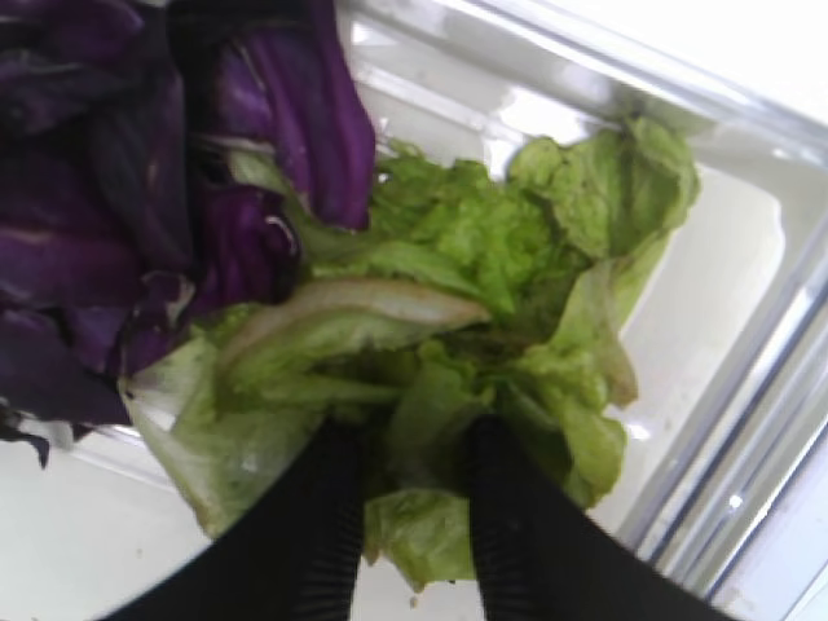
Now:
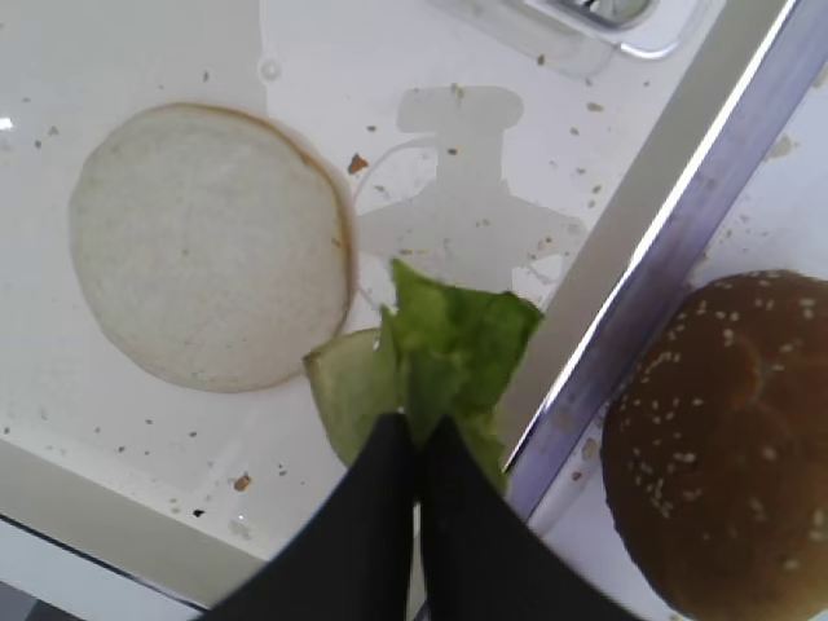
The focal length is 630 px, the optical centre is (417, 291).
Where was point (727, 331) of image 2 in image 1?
out of view
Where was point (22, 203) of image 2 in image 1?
out of view
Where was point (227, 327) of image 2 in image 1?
out of view
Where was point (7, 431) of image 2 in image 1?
out of view
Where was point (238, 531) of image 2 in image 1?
out of view
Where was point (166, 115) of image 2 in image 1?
out of view
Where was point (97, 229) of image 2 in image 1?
out of view
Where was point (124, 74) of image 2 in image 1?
out of view
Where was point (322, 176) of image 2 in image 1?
out of view
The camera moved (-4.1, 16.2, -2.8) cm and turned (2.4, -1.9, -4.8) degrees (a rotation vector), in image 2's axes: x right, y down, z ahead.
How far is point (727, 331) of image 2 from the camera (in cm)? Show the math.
Same point in image 1: out of view, so can't triangulate
Depth by eye ≈ 15.2 cm
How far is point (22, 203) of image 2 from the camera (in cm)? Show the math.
Same point in image 1: out of view, so can't triangulate
Depth by eye ≈ 22.1 cm
